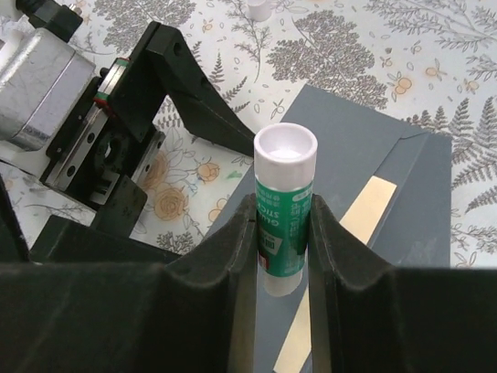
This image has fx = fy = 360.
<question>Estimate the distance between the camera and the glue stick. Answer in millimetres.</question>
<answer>approx. 112 millimeters</answer>
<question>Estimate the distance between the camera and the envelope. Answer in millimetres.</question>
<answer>approx. 276 millimeters</answer>
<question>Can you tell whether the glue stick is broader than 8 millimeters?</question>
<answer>yes</answer>
